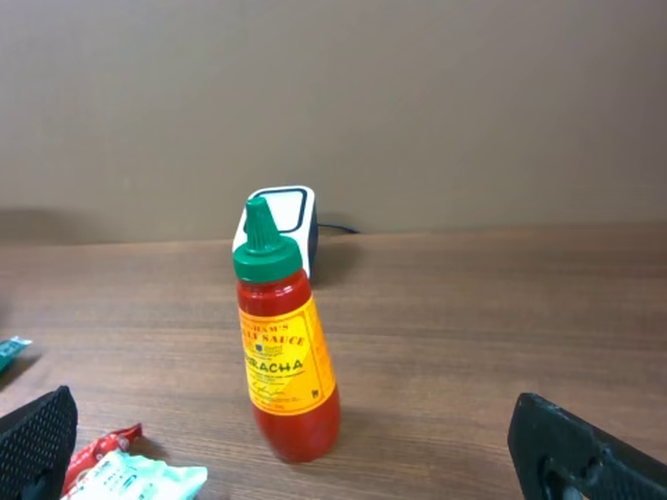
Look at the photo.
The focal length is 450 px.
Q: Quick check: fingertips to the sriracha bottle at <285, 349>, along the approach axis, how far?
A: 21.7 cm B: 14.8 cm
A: B
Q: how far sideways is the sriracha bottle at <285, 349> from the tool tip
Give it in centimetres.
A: Left: 0.5 cm
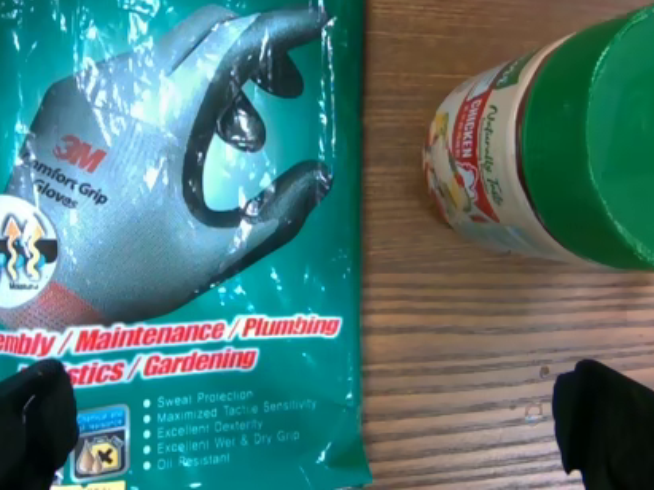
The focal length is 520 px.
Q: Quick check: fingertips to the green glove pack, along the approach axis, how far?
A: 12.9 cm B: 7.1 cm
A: B
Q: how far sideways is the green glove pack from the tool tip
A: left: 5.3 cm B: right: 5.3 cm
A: A
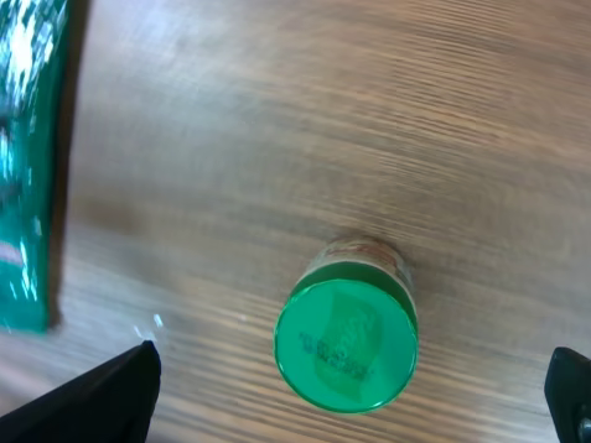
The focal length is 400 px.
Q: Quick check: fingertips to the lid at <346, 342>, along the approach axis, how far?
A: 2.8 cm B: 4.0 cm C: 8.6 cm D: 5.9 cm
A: D
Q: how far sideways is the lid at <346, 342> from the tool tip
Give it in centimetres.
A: Left: 0.3 cm
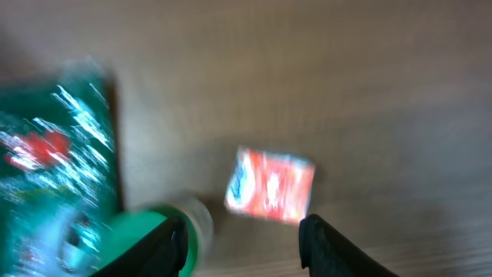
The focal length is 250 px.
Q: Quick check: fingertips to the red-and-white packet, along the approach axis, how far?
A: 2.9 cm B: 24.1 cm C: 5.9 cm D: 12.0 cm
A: D
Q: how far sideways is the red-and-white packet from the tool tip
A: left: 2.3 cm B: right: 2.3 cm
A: B
